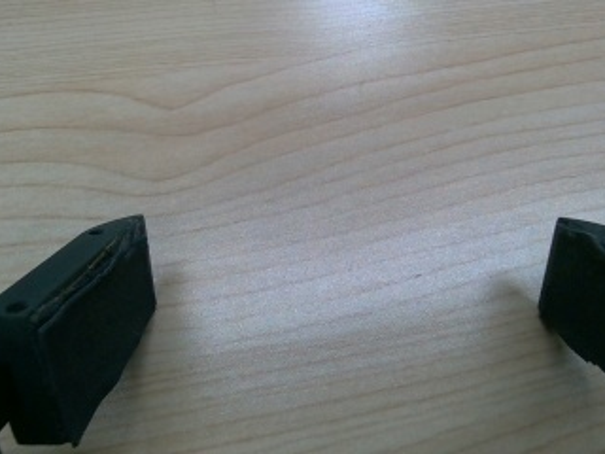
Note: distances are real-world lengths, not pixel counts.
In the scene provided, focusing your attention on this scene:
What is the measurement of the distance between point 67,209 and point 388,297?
8.6 cm

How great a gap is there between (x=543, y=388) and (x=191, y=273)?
0.275ft

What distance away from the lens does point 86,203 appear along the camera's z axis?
0.356 feet

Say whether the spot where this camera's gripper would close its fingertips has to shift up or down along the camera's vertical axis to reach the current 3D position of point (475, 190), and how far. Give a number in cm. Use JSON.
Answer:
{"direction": "up", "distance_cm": 1.7}

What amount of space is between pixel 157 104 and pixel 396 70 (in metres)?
0.073

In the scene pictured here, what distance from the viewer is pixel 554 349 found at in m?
0.092

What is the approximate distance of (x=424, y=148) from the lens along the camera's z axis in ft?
0.377

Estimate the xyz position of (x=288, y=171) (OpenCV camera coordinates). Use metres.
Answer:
(-0.004, -0.015, 0.112)

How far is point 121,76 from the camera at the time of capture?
12.7cm

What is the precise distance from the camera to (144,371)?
0.091 metres

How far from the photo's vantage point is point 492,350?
0.301ft

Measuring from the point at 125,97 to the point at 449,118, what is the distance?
0.096 m

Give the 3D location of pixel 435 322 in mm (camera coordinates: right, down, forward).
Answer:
(31, 22, 95)

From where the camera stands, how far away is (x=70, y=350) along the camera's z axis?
0.061 m

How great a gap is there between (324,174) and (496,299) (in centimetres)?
5.3

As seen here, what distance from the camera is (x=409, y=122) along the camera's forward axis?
119 millimetres

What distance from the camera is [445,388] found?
8.9cm

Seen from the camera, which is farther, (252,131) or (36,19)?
(36,19)

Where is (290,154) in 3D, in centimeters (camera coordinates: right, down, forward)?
(-0.3, -2.0, 11.4)

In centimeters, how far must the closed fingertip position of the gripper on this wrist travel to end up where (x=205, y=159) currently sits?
4.5

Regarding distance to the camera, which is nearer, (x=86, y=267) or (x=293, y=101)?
(x=86, y=267)

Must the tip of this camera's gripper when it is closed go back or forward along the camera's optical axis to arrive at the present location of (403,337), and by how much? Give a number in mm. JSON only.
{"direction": "back", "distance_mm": 20}

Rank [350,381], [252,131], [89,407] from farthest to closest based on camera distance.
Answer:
[252,131] → [350,381] → [89,407]

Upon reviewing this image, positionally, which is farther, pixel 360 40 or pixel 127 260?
pixel 360 40

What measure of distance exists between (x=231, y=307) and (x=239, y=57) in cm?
8.0

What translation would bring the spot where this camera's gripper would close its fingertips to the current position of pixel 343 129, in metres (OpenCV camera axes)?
(0.001, -0.035, 0.004)

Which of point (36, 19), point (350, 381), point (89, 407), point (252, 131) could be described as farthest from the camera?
point (36, 19)
